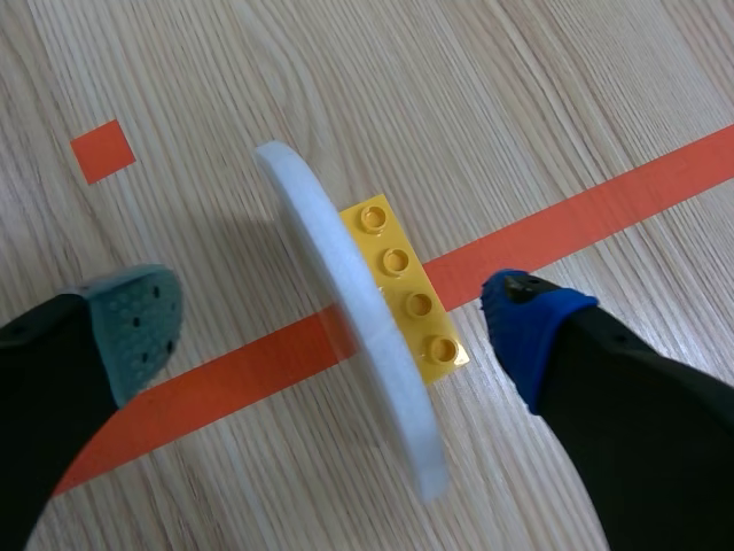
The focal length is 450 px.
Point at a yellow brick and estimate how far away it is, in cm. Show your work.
Location: (407, 281)
Endpoints: (362, 202), (449, 373)
Span in the image = sqrt((449 - 362)^2 + (373 - 202)^2) = 192 px
Actual span: about 6.3 cm
Depth = focal length * actual span / span in the image = 450 * 6.3 / 192 = 14.8 cm
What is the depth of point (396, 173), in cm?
17.8
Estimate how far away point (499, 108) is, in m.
0.18
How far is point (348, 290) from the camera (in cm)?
7.9
